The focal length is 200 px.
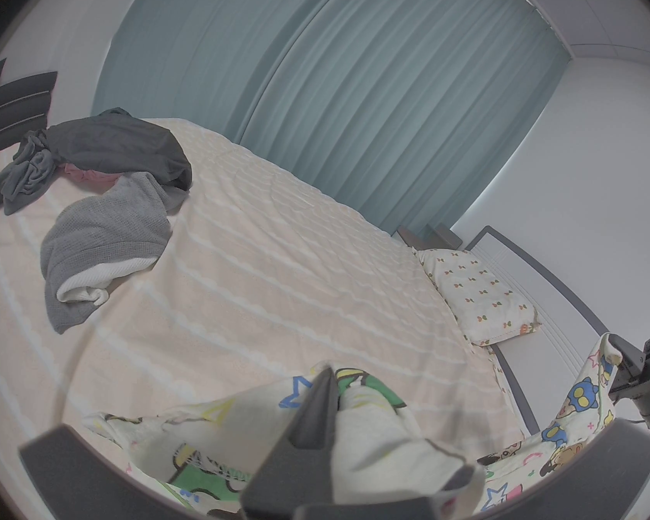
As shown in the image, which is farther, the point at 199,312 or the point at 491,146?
the point at 491,146

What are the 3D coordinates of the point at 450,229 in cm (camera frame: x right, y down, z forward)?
(100.6, -25.7, 143.1)

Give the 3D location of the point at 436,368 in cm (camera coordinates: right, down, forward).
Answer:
(26.1, 25.9, 39.4)

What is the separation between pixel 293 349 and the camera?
0.266 m

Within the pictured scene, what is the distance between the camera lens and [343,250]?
0.629 metres

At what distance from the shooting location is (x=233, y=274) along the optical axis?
32.2 cm

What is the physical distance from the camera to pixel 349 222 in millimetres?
902

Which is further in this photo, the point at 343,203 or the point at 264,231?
the point at 343,203

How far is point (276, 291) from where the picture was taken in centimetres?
34.5

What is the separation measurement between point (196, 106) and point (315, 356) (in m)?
1.674

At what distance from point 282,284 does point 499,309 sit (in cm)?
85.3

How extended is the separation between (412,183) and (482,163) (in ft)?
1.975

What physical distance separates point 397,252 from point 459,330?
470mm

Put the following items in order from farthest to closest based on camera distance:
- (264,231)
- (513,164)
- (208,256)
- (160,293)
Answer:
(513,164), (264,231), (208,256), (160,293)

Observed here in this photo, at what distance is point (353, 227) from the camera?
0.871 m

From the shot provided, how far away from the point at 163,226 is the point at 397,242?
3.606 feet

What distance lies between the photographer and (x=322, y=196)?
1.000m

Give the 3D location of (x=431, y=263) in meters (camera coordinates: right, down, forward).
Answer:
(0.571, 0.015, 0.984)

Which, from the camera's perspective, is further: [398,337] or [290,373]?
[398,337]

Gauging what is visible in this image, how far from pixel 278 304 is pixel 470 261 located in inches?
44.01

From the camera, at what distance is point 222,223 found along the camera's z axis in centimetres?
40.7

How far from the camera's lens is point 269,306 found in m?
0.310

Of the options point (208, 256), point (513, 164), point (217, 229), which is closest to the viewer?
point (208, 256)
